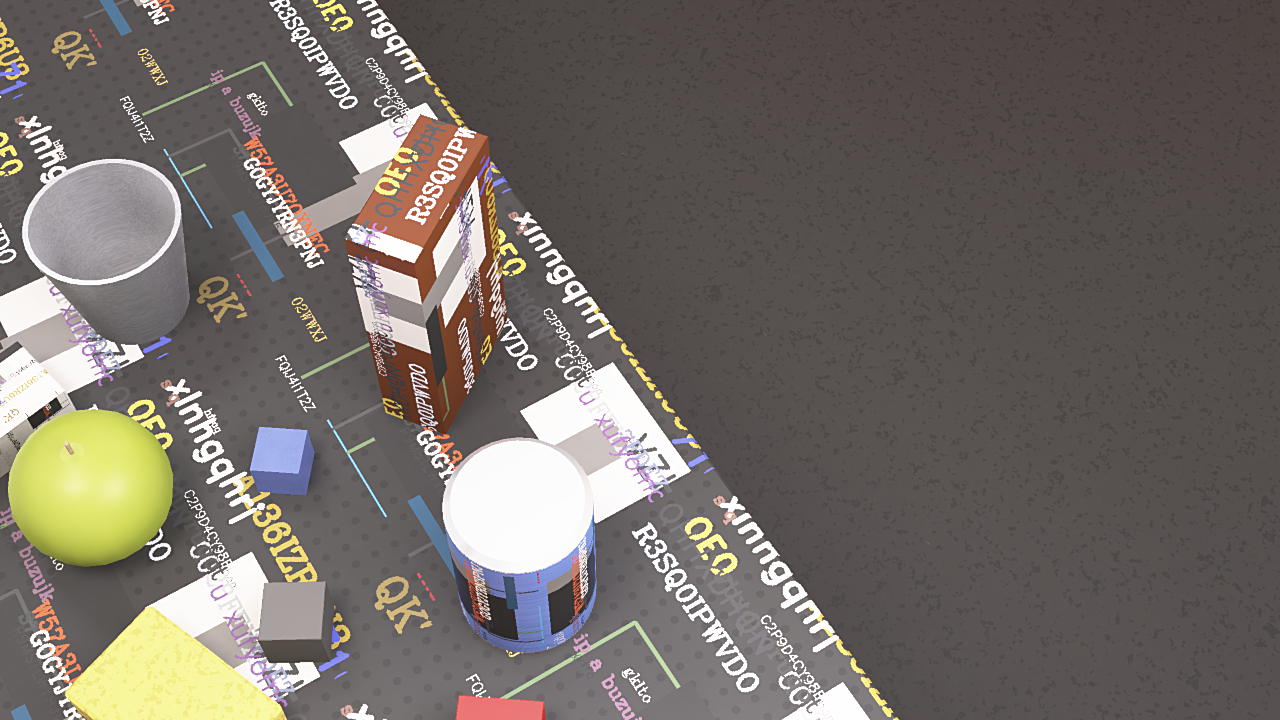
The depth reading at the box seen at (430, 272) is 84.6 centimeters.
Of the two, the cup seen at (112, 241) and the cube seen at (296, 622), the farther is the cup.
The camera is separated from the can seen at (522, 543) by 80.9 centimeters.
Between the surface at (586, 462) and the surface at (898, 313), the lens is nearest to the surface at (586, 462).
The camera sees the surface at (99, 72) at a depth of 110.6 centimeters.
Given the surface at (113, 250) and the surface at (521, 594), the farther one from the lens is the surface at (113, 250).
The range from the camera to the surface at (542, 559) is 80.6 centimeters.
